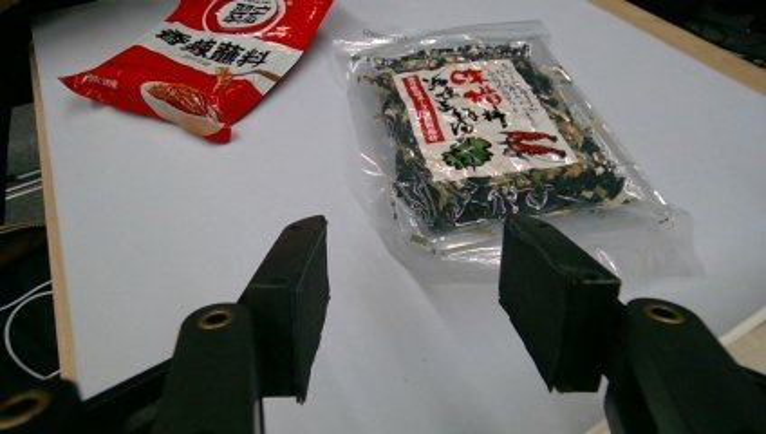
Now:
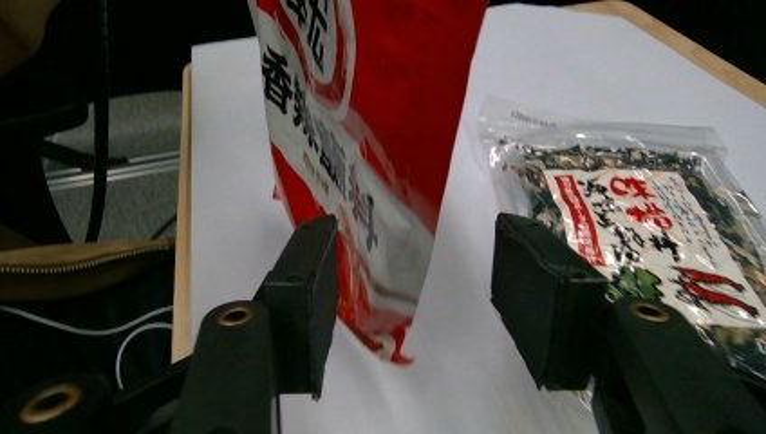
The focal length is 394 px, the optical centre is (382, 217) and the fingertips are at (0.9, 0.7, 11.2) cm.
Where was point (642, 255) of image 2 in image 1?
[475, 127]
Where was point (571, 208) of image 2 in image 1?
[415, 100]
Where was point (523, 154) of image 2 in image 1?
[374, 66]
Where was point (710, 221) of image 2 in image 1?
[533, 92]
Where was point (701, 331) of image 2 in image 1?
[522, 176]
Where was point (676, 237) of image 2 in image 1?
[504, 109]
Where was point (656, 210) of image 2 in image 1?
[489, 91]
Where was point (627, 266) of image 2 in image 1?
[462, 137]
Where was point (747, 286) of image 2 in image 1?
[559, 137]
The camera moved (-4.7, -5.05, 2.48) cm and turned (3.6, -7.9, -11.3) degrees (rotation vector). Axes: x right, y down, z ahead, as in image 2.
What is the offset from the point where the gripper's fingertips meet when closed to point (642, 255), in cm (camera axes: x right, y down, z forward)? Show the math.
Same point in image 1: (475, 127)
Lens distortion: small
Corrected for the turn = (475, 127) rotated by (-3.6, 7.9, 11.3) degrees = (547, 175)
Shift in x = 547 - 642 = -95 px
Pixels from centre = 547 - 382 = 165 px
Depth = (focal length * move right - pixels from centre * move ahead) / shift = (394 * (-4.7) - 165 * 2.48) / (-95) = (-1851.8 - 409.2) / (-95) = -2261 / (-95) = 23.8 cm
Right of the camera = (x - centre x) * depth / focal length = (642 - 382) * 23.8 / 394 = 15.7 cm
Down from the camera = (y - centre y) * depth / focal length = (255 - 217) * 23.8 / 394 = 2.3 cm
Offset = (right, down, depth) - fingertips = (15.7, 2.3, 23.8) - (0.9, 0.7, 11.2) = (14.8, 1.6, 12.6) cm
Between the fingers? no
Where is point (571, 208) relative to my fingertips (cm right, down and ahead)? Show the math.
Same point in image 1: (415, 100)
Lens distortion: small
Corrected for the turn = (415, 100) rotated by (-3.6, 7.9, 11.3) degrees = (490, 138)
Shift in x = 490 - 571 = -81 px
Pixels from centre = 490 - 382 = 108 px
Depth = (focal length * move right - pixels from centre * move ahead) / shift = (394 * (-4.7) - 108 * 2.48) / (-81) = (-1851.8 - 267.84) / (-81) = -2119.64 / (-81) = 26.2 cm
Right of the camera = (x - centre x) * depth / focal length = (571 - 382) * 26.2 / 394 = 12.6 cm
Down from the camera = (y - centre y) * depth / focal length = (208 - 217) * 26.2 / 394 = -0.6 cm
Offset = (right, down, depth) - fingertips = (12.6, -0.6, 26.2) - (0.9, 0.7, 11.2) = (11.7, -1.3, 15.0) cm
Between the fingers? no
